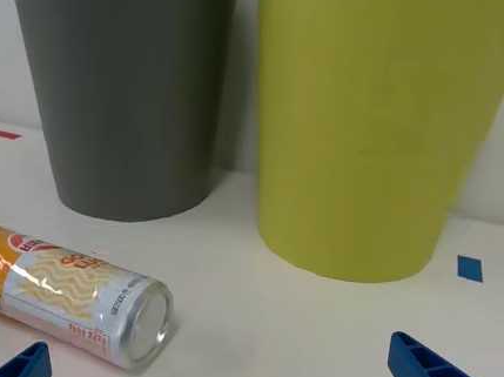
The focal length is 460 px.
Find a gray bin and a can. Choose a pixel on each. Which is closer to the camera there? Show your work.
Gray bin: pixel (127, 66), depth: about 34.9 cm
Can: pixel (95, 305), depth: about 24.9 cm
Depths: 24.9 < 34.9
Closer: can
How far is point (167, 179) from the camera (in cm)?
41.7
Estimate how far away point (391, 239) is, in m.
0.342
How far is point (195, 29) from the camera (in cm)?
35.5
